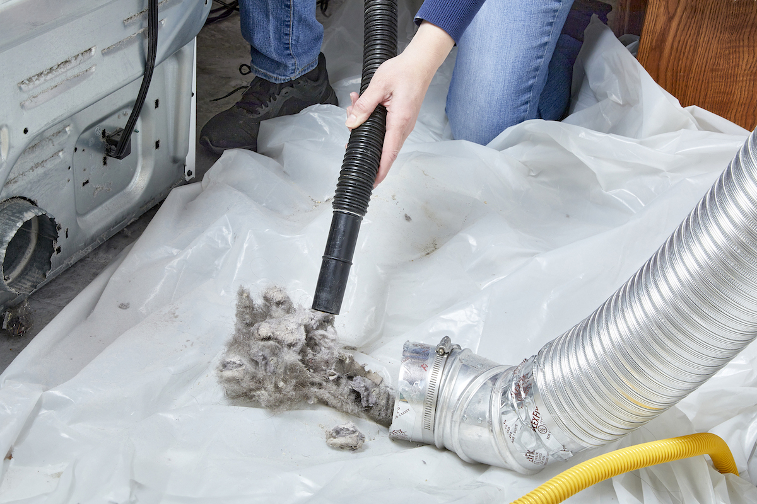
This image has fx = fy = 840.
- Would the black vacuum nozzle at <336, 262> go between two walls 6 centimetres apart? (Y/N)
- Y.
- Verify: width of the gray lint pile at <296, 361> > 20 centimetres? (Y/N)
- N.
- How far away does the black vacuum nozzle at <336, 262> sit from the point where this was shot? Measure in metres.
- 0.912 metres.
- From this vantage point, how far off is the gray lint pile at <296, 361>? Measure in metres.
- 0.862 metres.
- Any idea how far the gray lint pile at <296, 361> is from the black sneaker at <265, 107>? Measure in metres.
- 0.555 metres.
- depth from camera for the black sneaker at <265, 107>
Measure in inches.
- 50.9 inches.
